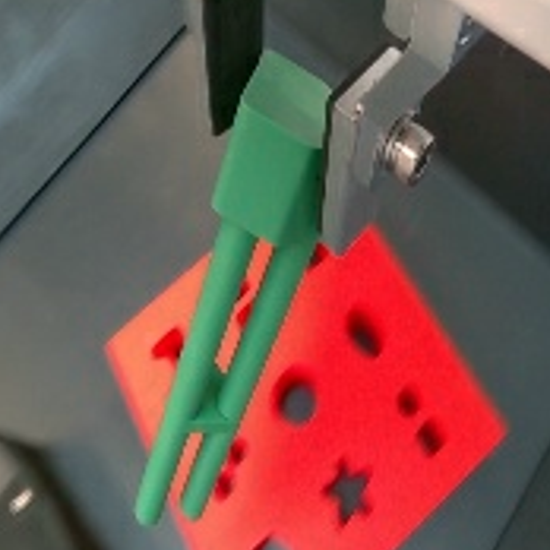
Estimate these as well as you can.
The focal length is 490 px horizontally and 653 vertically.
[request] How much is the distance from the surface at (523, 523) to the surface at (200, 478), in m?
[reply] 0.299
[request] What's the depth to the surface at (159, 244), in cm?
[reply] 49.8
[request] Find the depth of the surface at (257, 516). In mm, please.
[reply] 372
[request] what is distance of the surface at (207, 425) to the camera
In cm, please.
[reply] 18.7
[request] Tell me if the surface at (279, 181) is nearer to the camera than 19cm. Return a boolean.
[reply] True
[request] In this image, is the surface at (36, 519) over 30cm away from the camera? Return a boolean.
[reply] True
